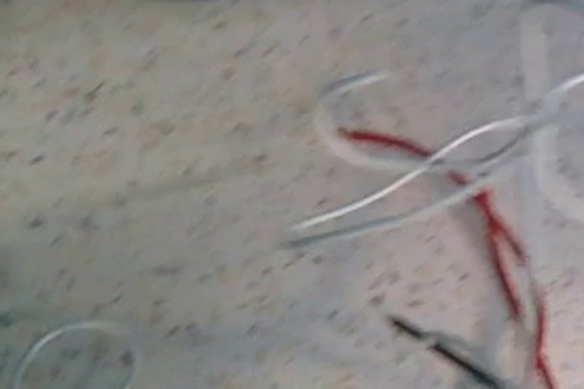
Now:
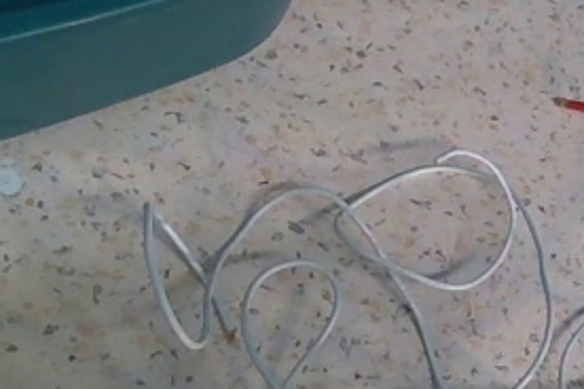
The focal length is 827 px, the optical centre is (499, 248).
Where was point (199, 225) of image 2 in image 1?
out of view
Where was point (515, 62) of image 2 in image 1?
[286, 89]
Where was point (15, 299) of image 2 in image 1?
out of view
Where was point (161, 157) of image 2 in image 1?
out of view
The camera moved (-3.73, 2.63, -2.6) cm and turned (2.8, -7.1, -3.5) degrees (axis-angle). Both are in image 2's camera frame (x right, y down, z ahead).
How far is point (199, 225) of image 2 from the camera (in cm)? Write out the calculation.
In image 1: out of view, so can't triangulate
Depth: about 22.1 cm
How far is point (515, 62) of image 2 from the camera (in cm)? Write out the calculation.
In image 1: (286, 89)
Lens distortion: small
Without the rotation = (286, 89) rotated by (-2.8, 7.1, 3.5) degrees = (402, 125)
Disparity in x = 402 - 515 = -113 px
Pixels from centre = 402 - 499 = -97 px
Depth = (focal length * move right - pixels from centre * move ahead) / disparity = (827 * (-3.73) - (-97) * (-2.6)) / (-113) = (-3084.71 - 252.2) / (-113) = -3336.91 / (-113) = 29.5 cm
